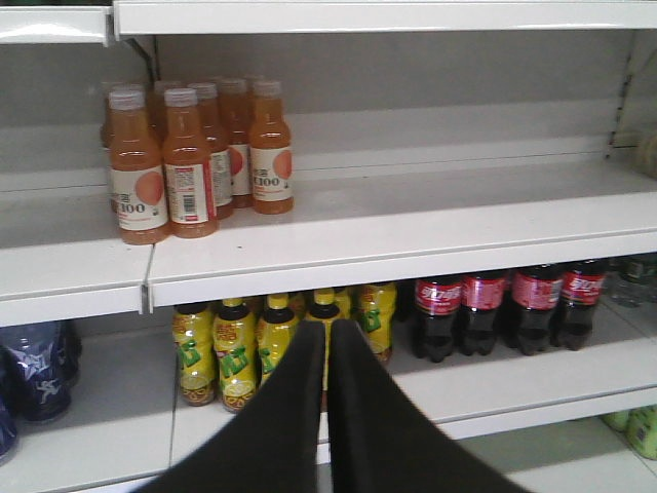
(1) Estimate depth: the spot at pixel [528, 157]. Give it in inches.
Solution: 40.6
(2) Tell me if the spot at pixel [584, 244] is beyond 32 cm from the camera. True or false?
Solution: true
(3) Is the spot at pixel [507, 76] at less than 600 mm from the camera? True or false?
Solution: false
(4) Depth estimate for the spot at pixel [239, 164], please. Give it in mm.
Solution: 781
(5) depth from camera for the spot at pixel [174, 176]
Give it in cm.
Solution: 66.8
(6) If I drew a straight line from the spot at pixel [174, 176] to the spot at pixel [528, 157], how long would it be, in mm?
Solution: 712
